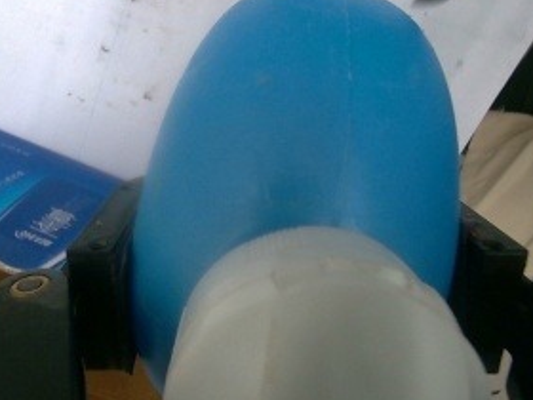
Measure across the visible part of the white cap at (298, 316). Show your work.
Real span ≈ 3.7 cm
Edges: (183, 316), (452, 316)
Span in the image = 452 - 183 = 269 px
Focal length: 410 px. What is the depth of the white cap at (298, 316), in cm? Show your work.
Depth = focal length · real span / span in the image = 410 · 3.7 / 269 = 5.6 cm
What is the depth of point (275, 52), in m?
0.08
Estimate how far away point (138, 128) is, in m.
0.36
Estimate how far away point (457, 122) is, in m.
0.34
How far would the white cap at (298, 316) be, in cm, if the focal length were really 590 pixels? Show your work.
Depth = focal length · real span / span in the image = 590 · 3.7 / 269 = 8.1 cm
